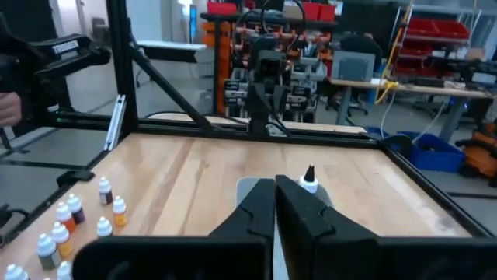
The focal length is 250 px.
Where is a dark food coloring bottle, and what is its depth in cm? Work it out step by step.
Position in the image: (74, 205)
Opposite edges: (69, 194), (82, 221)
Size in the image = sqrt((82 - 69)**2 + (221 - 194)**2) = 30 px
Physical size ~ 4.8 cm
Distance = focal length * physical size / size in the image = 250 * 4.8 / 30 = 40.0 cm
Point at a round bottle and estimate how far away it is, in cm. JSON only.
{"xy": [49, 255], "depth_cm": 30.9}
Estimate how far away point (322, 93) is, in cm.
228.1
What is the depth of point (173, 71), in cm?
403.6
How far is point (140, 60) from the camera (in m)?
0.62
